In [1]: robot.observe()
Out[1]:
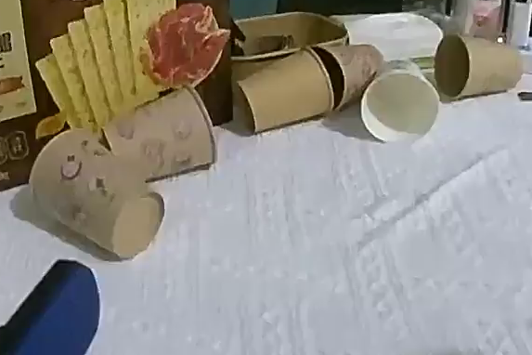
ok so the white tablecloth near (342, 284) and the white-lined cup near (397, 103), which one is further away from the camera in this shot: The white-lined cup
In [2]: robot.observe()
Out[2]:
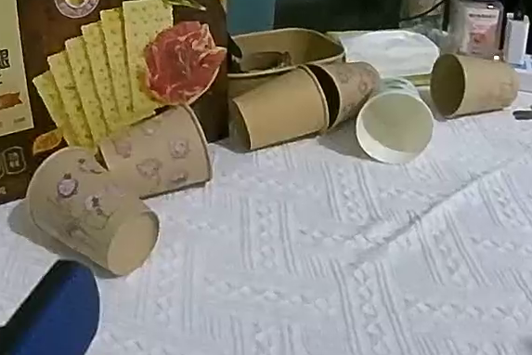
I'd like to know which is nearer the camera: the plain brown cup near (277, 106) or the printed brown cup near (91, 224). The printed brown cup
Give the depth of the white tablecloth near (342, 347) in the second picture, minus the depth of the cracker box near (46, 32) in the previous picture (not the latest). -8.2 centimetres
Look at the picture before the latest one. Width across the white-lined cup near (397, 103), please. 7.8 centimetres
